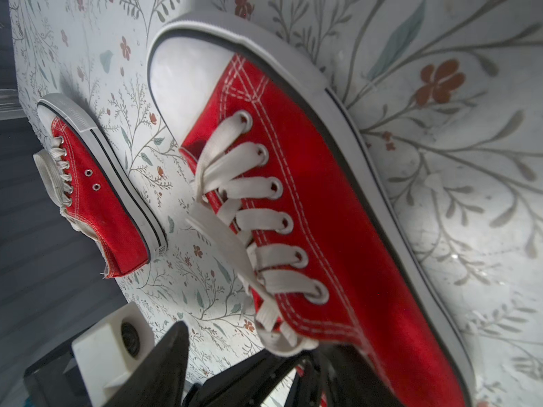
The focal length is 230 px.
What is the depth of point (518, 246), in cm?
9.5
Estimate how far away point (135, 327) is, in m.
0.13
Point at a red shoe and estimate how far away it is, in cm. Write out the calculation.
Location: (93, 192)
Edges: (37, 104), (140, 267)
Span in the image = √((140 − 37)² + (267 − 104)²) = 193 px
True span ≈ 23.9 cm
Depth = focal length × true span ÷ span in the image = 230 × 23.9 ÷ 193 = 28.5 cm
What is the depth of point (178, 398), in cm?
6.3
